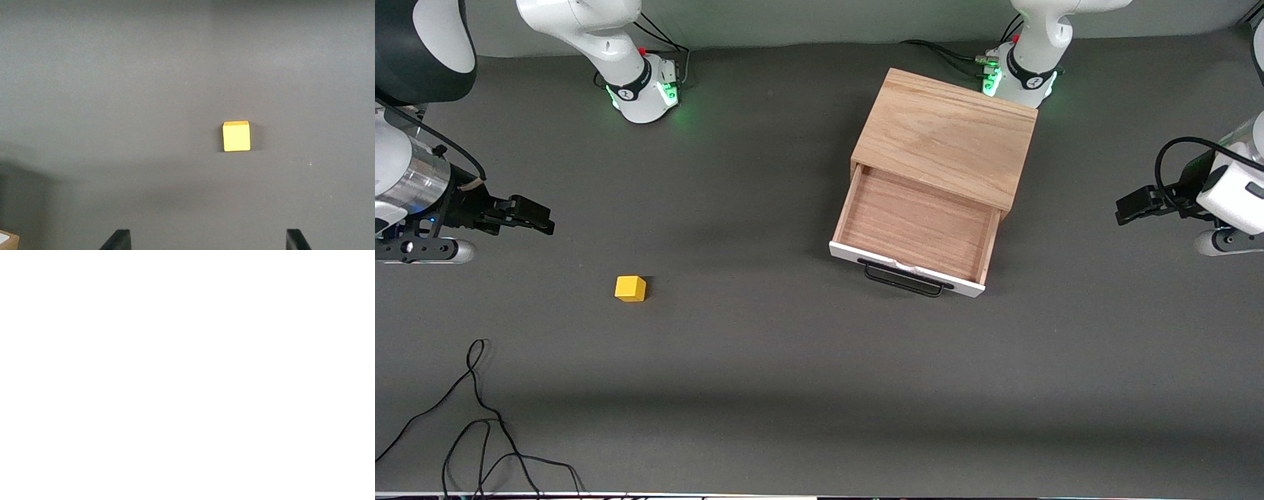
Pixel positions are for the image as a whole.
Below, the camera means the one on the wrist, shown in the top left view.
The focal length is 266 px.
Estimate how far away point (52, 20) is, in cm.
52.3
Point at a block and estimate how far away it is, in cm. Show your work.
Position in the image: (236, 136)
Endpoints: (222, 136), (250, 136)
Size in the image = 250 - 222 = 28 px
Actual size ≈ 5.4 cm
Depth = focal length · actual size / size in the image = 266 · 5.4 / 28 = 51.3 cm
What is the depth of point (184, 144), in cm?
56.6
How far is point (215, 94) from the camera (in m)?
0.539
